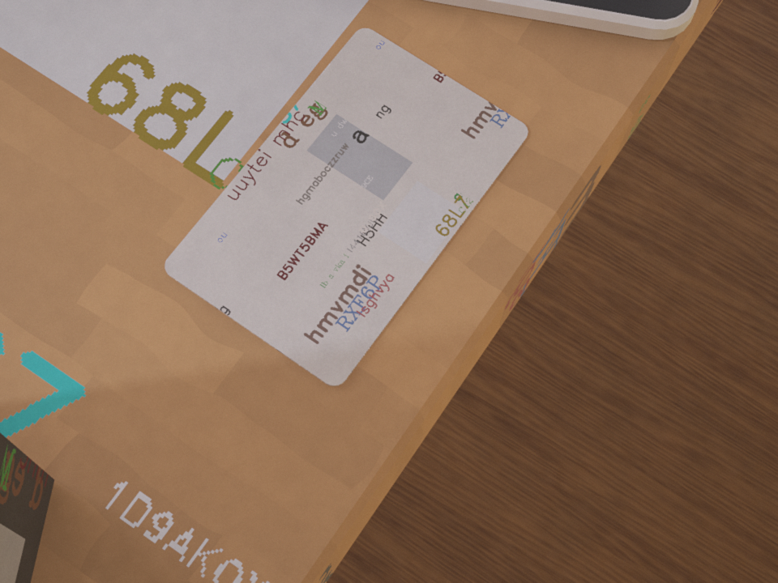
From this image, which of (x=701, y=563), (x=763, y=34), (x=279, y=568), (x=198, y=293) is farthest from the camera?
(x=763, y=34)

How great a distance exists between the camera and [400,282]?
0.30m

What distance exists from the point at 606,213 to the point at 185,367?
80.5 centimetres

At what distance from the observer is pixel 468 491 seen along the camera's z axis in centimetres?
97.4

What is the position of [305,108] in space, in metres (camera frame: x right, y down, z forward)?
(-0.022, -0.047, 0.319)

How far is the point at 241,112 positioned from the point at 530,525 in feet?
2.30

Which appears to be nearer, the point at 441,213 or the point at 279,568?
the point at 279,568

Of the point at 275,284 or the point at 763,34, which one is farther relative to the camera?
the point at 763,34

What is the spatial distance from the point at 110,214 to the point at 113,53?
47mm

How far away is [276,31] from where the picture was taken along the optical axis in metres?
0.33

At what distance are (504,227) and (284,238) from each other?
0.06 meters

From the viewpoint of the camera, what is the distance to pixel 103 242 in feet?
1.00

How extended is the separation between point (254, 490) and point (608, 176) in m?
0.83

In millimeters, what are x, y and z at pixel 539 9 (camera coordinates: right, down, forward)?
(40, -74, 324)

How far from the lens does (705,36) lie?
1.12 m

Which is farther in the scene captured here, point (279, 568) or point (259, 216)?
point (259, 216)

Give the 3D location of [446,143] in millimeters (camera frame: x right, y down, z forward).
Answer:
(15, -38, 316)

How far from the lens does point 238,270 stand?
0.30 meters

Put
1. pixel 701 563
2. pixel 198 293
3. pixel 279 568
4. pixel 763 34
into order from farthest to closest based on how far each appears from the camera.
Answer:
1. pixel 763 34
2. pixel 701 563
3. pixel 198 293
4. pixel 279 568

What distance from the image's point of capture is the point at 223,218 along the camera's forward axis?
308 mm

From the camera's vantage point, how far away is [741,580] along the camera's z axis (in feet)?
3.13

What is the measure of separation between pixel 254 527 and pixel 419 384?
5.1 cm

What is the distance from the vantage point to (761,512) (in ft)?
3.19
